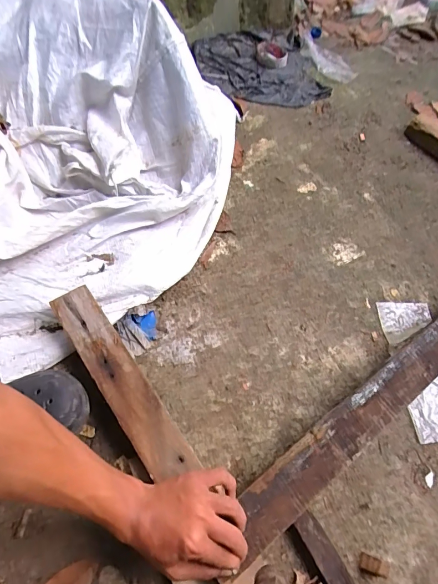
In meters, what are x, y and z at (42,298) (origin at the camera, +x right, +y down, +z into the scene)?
(-0.281, 0.011, 0.574)

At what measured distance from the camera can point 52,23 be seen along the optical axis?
2.118 feet

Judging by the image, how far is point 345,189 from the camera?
80.2cm

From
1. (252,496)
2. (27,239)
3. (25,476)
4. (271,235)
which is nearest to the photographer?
(25,476)

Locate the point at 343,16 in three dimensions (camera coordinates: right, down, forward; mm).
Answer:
(425, -940, 1243)

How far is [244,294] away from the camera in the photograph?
650 millimetres

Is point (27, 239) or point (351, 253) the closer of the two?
point (27, 239)

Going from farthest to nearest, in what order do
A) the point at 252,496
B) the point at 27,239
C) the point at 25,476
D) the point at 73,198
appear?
the point at 73,198 > the point at 27,239 > the point at 252,496 > the point at 25,476

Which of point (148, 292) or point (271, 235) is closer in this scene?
point (148, 292)

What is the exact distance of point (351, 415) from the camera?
1.631 ft

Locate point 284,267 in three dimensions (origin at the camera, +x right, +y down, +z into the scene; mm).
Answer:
(122, -46, 683)

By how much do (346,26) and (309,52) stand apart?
0.839 feet

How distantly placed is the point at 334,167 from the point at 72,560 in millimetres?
855

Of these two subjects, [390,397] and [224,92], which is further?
[224,92]

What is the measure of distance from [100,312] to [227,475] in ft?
0.935

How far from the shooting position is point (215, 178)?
2.283ft

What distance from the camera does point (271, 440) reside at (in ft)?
1.760

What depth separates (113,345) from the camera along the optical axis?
51.9 cm

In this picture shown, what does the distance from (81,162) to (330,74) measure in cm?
76.5

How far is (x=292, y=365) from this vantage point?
59.1cm

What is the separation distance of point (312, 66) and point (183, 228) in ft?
2.332

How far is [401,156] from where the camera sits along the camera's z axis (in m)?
0.873

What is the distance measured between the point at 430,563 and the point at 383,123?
90.8 centimetres
